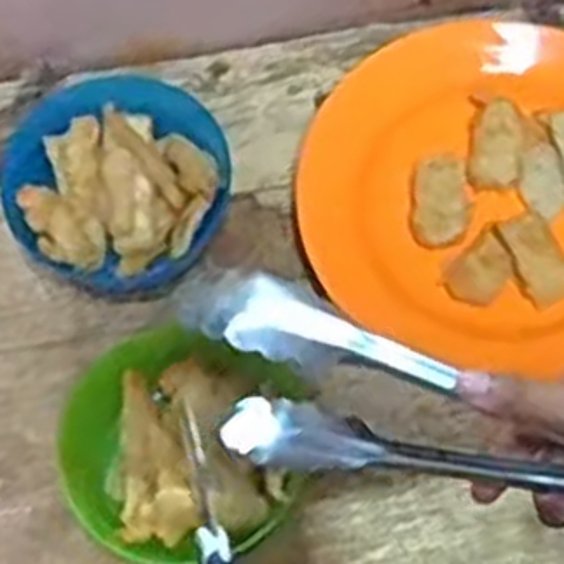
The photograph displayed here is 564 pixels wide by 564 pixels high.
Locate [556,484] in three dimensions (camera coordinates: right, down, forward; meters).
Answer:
(0.110, 0.082, 0.487)

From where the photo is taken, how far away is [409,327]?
25.08 inches

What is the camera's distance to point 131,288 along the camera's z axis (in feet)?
2.170

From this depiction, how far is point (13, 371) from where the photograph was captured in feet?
2.135

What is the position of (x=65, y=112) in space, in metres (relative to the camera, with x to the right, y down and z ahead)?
(-0.115, -0.091, 0.670)

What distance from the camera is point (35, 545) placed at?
24.01 inches

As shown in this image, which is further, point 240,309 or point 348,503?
point 348,503

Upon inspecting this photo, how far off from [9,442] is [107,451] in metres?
0.055

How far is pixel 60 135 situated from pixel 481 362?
0.255 m

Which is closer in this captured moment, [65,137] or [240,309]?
[240,309]

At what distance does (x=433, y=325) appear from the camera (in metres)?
0.638

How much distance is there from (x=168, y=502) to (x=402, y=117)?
0.812 feet

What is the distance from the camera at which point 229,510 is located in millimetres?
593

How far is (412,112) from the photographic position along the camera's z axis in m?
0.680

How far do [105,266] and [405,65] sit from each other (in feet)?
0.654

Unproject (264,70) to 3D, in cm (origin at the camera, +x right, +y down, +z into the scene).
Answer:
(-1.0, -12.2, 71.2)

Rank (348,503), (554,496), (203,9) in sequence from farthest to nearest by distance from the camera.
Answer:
(203,9) > (348,503) > (554,496)

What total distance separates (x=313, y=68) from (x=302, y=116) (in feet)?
0.104

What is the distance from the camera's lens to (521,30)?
671 millimetres

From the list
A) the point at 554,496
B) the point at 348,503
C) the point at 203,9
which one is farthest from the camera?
the point at 203,9

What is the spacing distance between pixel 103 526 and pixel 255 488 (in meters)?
0.074

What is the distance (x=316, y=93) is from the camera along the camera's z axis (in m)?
0.708
